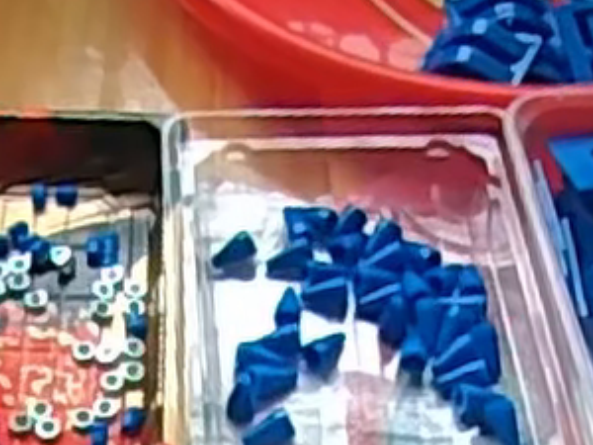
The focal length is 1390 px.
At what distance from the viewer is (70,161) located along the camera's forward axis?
1.651 feet

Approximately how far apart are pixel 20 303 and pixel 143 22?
0.514 feet

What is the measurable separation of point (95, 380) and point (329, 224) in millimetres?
100

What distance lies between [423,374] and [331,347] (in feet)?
0.10

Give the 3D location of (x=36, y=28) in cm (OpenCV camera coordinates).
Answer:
(-10.6, -7.9, 56.4)

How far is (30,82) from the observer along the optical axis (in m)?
0.54

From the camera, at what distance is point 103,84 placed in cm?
54.2

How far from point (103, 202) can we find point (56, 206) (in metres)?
0.02

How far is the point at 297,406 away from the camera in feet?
1.43

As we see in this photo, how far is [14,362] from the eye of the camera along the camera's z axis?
0.44m

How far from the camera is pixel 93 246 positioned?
47.5 cm

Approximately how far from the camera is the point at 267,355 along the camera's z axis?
1.464ft

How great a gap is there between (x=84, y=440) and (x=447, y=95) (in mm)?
180

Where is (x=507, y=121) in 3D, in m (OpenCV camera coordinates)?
(0.072, -0.034, 0.474)

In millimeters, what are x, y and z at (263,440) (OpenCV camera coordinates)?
(-10, 66, 426)

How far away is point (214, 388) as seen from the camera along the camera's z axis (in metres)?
0.44

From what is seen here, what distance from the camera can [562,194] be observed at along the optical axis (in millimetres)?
476

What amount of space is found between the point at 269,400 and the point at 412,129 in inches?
4.88
